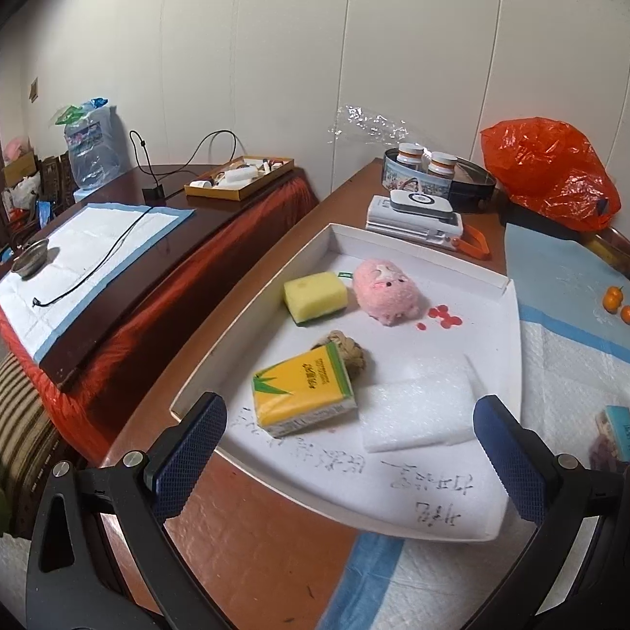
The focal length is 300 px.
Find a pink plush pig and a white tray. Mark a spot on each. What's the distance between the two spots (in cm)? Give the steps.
Pink plush pig: pixel (388, 296), depth ≈ 29.5 cm
White tray: pixel (511, 310), depth ≈ 30.6 cm
Gap across the image ≈ 14.7 cm
Depth gap = 30.6 - 29.5 = 1.1 cm
Distance = √(gap across the image² + depth gap²) = √(14.7² + 1.1²) = 14.7 cm
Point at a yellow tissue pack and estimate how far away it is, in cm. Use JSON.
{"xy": [303, 391], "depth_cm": 20.8}
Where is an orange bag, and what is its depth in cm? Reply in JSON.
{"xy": [547, 170], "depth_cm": 43.5}
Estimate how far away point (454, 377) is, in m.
0.22
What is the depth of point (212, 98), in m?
0.75
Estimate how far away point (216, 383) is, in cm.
23.8
